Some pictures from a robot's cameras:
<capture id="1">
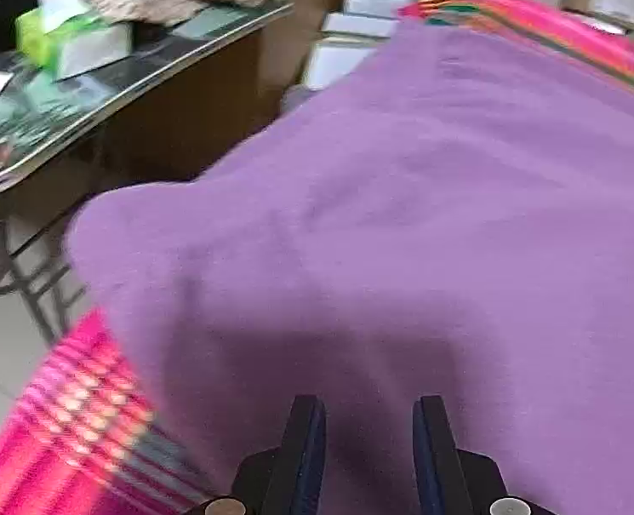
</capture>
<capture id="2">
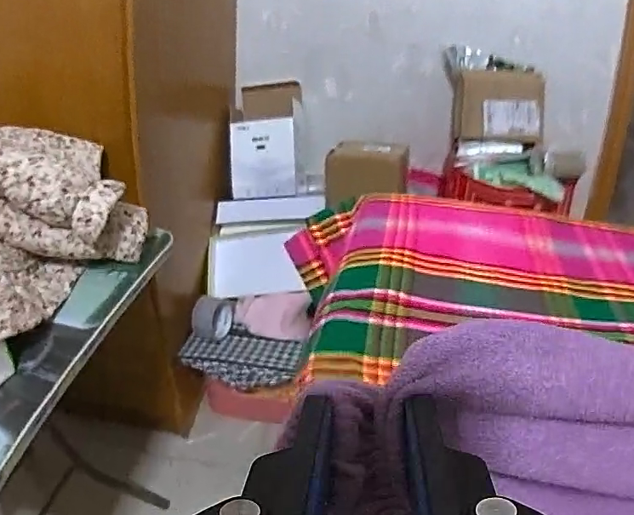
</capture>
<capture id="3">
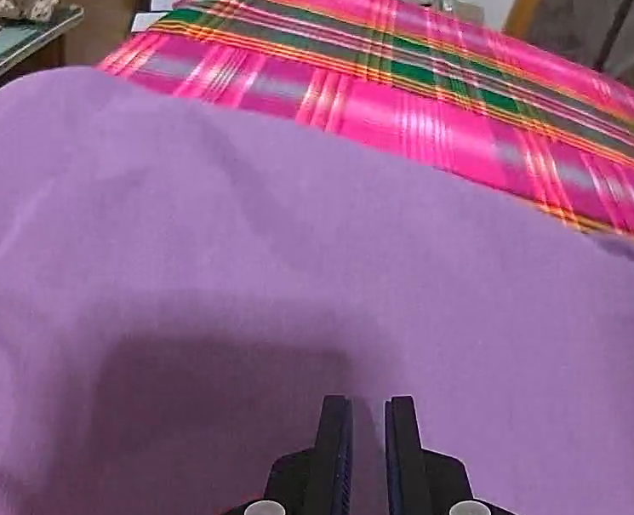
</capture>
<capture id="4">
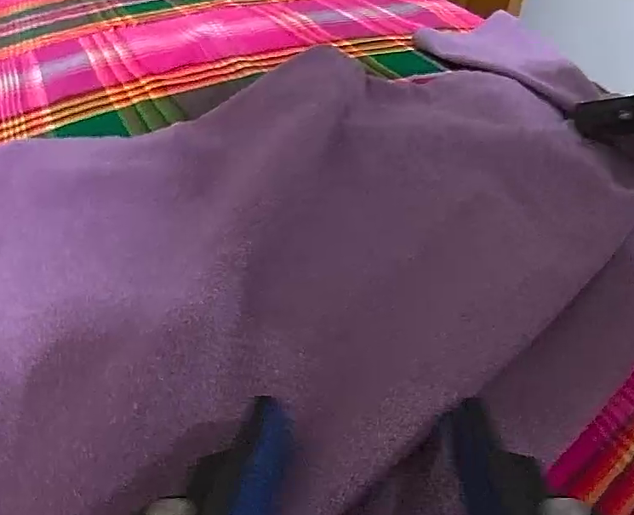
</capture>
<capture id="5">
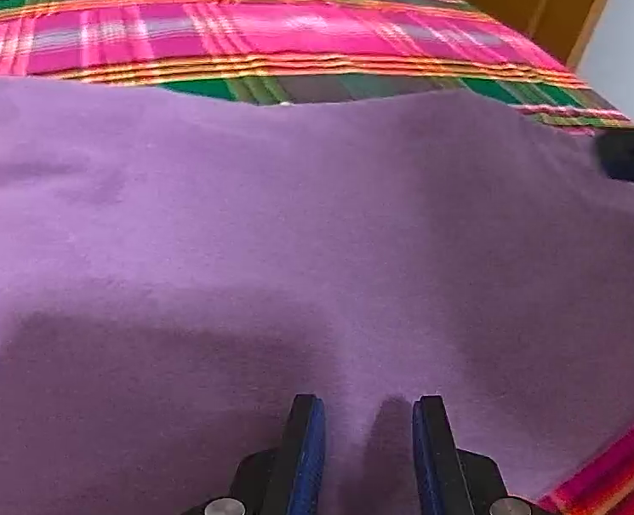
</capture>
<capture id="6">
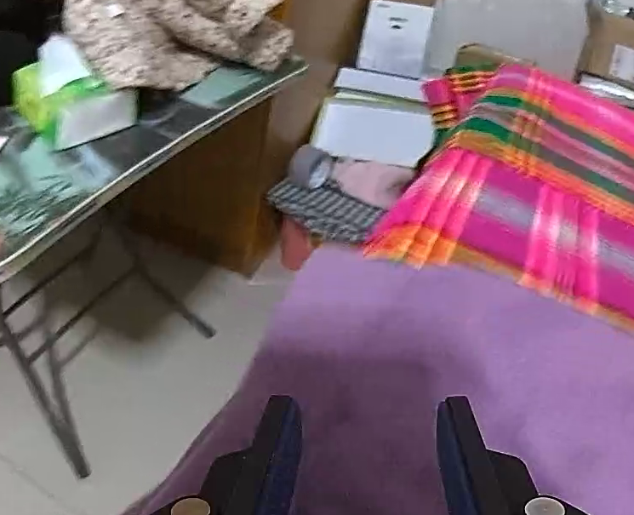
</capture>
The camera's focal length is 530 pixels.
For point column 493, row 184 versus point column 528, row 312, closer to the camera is point column 528, row 312.
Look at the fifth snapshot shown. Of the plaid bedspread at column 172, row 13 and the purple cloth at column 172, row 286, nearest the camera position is the purple cloth.
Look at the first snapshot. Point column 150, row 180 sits 128.3 centimeters from the camera.
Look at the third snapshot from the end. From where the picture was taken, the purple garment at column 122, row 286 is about 15.1 centimeters away.
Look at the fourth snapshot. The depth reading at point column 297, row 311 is 14.6 centimeters.
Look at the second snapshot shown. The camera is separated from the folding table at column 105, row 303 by 60.5 centimeters.
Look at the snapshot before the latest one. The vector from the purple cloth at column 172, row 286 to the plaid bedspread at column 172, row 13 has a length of 26.9 centimeters.
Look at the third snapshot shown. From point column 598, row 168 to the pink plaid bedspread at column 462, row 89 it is 13.0 centimeters.
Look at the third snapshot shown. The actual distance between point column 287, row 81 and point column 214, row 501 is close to 28.6 centimeters.
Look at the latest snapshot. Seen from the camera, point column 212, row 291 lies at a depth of 115.6 centimeters.
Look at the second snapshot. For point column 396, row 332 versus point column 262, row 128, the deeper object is point column 262, row 128.
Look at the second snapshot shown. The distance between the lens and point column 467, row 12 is 111.4 centimeters.
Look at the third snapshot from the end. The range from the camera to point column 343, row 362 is 13.7 centimeters.
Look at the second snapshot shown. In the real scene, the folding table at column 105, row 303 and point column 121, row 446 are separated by 63.1 centimeters, point to point.
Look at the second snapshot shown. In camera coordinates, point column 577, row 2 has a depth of 104.6 centimeters.
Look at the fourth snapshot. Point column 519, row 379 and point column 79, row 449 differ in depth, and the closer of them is point column 79, row 449.
